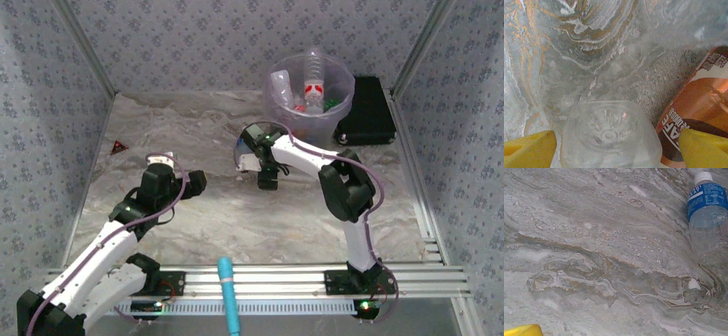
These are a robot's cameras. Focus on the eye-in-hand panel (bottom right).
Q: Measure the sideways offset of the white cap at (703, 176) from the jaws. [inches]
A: Right: 4.4 inches
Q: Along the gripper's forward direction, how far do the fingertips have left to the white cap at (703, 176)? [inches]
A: Approximately 11.8 inches
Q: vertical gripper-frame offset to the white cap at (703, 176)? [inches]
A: Up: 2.2 inches
